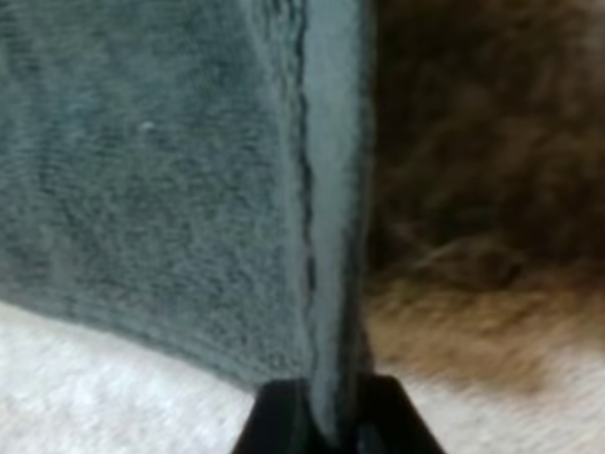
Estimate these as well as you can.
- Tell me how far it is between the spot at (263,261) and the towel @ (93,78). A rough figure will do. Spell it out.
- Forty-two millimetres
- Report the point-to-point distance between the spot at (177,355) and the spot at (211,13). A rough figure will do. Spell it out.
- Sixty-six millimetres
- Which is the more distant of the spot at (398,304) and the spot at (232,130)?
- The spot at (398,304)
